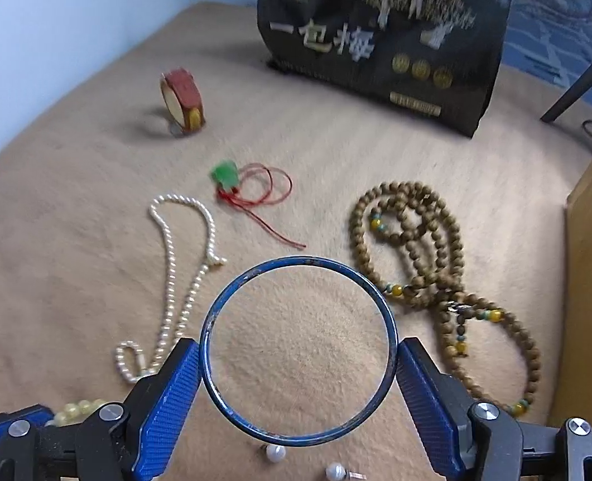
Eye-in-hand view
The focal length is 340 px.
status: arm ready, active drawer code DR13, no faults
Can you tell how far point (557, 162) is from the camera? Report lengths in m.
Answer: 0.244 m
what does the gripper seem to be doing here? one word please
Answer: grasping
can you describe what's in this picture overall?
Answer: a two-fingered gripper has a blue ring that looks like a bangle between its tips, above a brown surface. around it are a string of white beads, a long loop of brown beads, a green piece on a red cord and a small red and yellow item. a black bag with printed writing stands at the back.
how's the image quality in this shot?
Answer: it's fairly evenly lit but a bit soft and grainy.
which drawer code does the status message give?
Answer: the active drawer code is DR13.
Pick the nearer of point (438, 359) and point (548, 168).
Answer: point (438, 359)
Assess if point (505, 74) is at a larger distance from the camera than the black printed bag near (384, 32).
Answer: yes
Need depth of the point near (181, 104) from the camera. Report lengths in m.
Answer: 0.244 m
